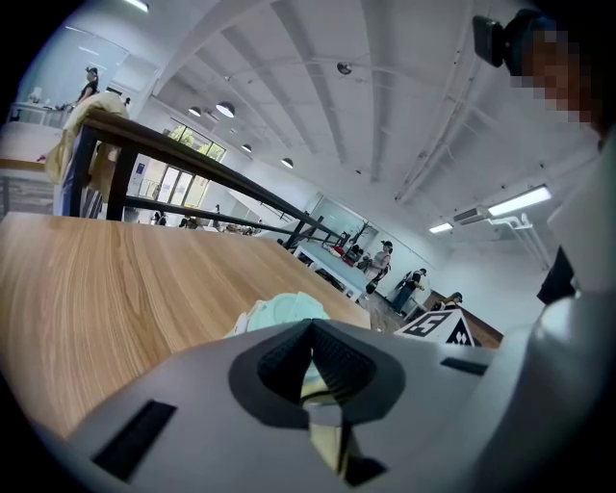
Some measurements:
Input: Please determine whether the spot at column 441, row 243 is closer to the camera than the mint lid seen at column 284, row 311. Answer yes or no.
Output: no
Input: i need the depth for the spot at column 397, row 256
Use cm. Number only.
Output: 504.4
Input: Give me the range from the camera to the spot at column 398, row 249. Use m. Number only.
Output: 5.015
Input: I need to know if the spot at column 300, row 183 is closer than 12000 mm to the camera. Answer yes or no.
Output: yes
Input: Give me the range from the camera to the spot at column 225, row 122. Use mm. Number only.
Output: 4097
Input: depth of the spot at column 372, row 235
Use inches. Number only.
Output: 211.9
